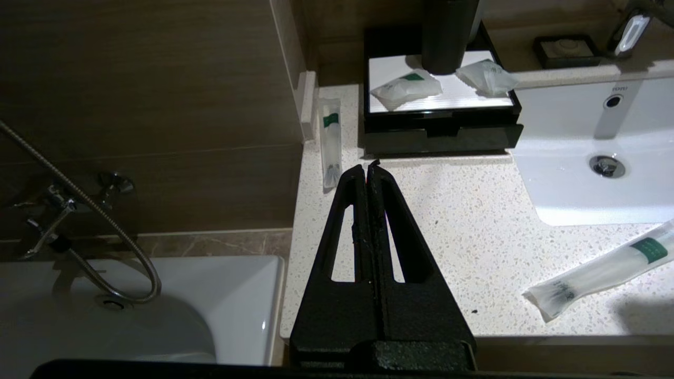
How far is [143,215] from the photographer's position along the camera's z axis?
750mm

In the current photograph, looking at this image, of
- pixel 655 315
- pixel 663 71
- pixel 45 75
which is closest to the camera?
pixel 655 315

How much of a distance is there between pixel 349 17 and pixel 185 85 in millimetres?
343

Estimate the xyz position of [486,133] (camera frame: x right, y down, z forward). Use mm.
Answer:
(210, -83, 475)

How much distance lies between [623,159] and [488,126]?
15.24 inches

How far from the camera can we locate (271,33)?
0.42 m

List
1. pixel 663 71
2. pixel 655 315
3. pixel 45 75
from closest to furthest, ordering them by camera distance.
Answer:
pixel 655 315, pixel 45 75, pixel 663 71

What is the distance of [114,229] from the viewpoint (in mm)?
582

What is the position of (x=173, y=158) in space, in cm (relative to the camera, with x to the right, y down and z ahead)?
(-29.3, -6.2, 60.7)

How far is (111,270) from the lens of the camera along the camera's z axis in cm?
72.8

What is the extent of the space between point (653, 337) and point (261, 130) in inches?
21.48

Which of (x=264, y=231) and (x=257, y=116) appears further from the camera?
(x=264, y=231)

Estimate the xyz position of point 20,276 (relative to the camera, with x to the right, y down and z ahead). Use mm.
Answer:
(-701, 184, 744)

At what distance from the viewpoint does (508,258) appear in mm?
400

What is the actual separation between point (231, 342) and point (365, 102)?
473 millimetres

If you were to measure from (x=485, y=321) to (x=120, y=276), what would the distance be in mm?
716

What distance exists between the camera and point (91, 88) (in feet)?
1.62

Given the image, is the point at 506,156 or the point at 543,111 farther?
the point at 543,111

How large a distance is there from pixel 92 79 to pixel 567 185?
2.641 ft

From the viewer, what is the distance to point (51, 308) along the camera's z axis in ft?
2.45

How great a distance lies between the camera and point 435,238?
43.0 centimetres

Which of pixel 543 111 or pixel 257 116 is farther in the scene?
pixel 543 111

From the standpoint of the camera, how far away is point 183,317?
2.276 feet
